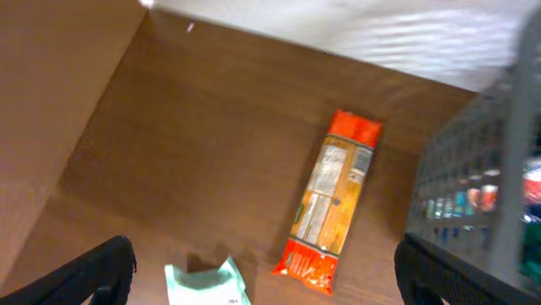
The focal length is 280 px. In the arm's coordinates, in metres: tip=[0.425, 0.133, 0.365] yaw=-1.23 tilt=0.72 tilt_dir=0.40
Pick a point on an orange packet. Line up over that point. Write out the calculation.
Orange packet: at (308, 262)
Spot straight below the gripper: (280, 232)
Error right in the picture: about 0.043 m
Error up in the picture: about -0.042 m
Picture right, in the arm's axes = (cos(yaw), sin(yaw)) = (cos(-1.23), sin(-1.23)) = (0.334, -0.942)
Picture up, in the arm's axes = (-sin(yaw), cos(yaw)) = (0.942, 0.334)
Move = error right * picture right + error up * picture up = 0.043 * (0.334, -0.942) + (-0.042) * (0.942, 0.334) = (-0.025, -0.055) m
Goal = tip + move = (0.425, 0.133) + (-0.025, -0.055) = (0.400, 0.078) m
Distance to move = sqrt((-0.025)^2 + (-0.055)^2) = 0.060 m
Lined up already (within 0.02 m)? 0.060 >= 0.02, so no
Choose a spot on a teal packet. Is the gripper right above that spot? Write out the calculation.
Teal packet: at (215, 286)
Spot straight below the gripper: (280, 232)
Error right in the picture: about -0.097 m
Error up in the picture: about -0.079 m
Picture right, in the arm's axes = (cos(yaw), sin(yaw)) = (cos(-1.23), sin(-1.23)) = (0.334, -0.942)
Picture up, in the arm's axes = (-sin(yaw), cos(yaw)) = (0.942, 0.334)
Move = error right * picture right + error up * picture up = -0.097 * (0.334, -0.942) + (-0.079) * (0.942, 0.334) = (-0.107, 0.065) m
Goal = tip + move = (0.425, 0.133) + (-0.107, 0.065) = (0.318, 0.198) m
Distance to move = sqrt((-0.107)^2 + 0.065^2) = 0.125 m
Lined up (within 0.02 m)? 0.125 >= 0.02, so no
